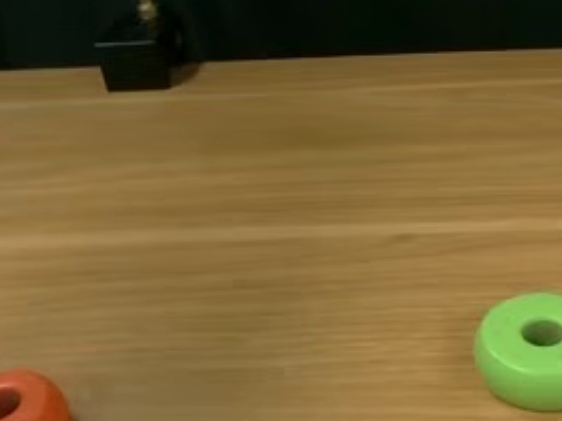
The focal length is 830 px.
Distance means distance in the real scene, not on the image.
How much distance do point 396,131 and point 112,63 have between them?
21.8 centimetres

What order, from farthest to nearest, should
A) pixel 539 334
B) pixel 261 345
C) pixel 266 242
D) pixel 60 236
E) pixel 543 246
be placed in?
pixel 60 236, pixel 266 242, pixel 543 246, pixel 261 345, pixel 539 334

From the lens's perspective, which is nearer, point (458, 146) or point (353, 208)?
point (353, 208)

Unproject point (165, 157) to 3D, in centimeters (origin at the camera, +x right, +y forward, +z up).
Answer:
(-6.7, 51.9, 3.1)

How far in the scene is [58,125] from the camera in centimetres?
58.0

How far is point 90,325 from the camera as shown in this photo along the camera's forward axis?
386mm

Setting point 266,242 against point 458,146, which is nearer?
point 266,242

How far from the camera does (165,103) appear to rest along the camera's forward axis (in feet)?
1.924

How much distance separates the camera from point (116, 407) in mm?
336

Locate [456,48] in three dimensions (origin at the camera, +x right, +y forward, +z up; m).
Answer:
(0.142, 0.671, 0.131)

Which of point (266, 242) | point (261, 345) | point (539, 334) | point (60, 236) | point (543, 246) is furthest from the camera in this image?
point (60, 236)

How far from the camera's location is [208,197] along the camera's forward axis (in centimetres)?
47.0

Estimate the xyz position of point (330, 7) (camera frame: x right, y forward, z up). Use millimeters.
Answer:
(41, 681, 161)

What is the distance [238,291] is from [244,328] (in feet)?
0.089

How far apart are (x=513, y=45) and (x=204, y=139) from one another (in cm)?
27.8

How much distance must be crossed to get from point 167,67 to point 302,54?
5.41 inches

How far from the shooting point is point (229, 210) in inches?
17.90

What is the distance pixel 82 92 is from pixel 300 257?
28.2 centimetres

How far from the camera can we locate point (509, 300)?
32.1 cm

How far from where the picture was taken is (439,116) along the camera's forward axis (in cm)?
51.6

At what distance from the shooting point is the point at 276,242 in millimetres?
420

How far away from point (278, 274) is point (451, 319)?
0.293 feet

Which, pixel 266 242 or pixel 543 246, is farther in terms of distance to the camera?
pixel 266 242
